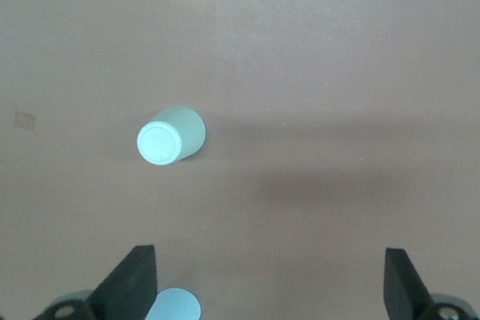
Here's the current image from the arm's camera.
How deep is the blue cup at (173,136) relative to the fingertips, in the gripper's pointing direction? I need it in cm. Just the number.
31.8
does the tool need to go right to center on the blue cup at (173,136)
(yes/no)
no
